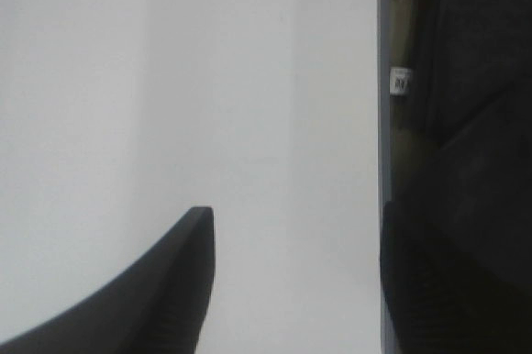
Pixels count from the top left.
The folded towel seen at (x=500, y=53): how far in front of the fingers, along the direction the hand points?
30.1 centimetres.
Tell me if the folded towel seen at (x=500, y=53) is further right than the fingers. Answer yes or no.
Yes.
